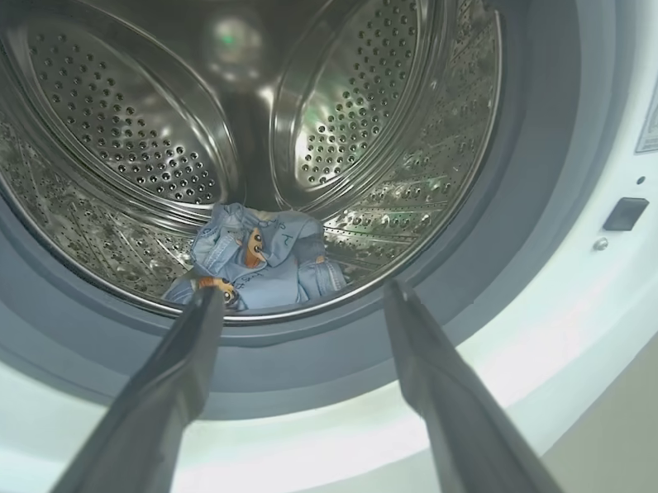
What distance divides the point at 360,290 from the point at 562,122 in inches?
7.14

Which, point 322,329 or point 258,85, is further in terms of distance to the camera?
point 258,85

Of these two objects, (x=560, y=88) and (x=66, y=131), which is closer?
(x=560, y=88)

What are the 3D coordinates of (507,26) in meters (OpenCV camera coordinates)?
(0.083, -0.103, 0.183)

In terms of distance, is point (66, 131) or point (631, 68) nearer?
point (631, 68)

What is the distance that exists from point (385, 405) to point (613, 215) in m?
0.19

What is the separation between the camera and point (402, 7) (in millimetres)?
407

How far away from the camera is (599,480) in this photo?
0.56m

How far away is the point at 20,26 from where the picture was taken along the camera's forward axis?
0.33m

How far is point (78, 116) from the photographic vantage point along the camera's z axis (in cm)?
39.4

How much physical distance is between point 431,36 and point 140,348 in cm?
40.2

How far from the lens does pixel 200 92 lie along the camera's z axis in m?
0.42

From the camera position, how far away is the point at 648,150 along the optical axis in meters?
0.20

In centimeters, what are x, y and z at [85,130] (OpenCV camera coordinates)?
(-25.5, -12.1, 40.5)

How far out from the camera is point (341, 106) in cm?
46.9

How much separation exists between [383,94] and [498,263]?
0.992ft

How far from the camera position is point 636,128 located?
0.19 meters

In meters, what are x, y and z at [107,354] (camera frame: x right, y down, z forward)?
(-0.124, 0.061, 0.225)

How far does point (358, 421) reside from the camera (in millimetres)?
302

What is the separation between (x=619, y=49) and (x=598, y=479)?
1.997ft

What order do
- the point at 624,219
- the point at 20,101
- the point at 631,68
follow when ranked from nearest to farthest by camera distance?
the point at 631,68 < the point at 624,219 < the point at 20,101

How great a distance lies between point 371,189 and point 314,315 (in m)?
0.25

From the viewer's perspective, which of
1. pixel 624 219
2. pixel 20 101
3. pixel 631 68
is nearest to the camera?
pixel 631 68
